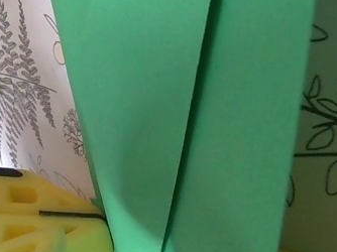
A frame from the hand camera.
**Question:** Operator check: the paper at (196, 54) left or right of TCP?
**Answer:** right

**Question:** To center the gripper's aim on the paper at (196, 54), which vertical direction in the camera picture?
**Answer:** up

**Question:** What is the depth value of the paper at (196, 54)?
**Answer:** 68 mm

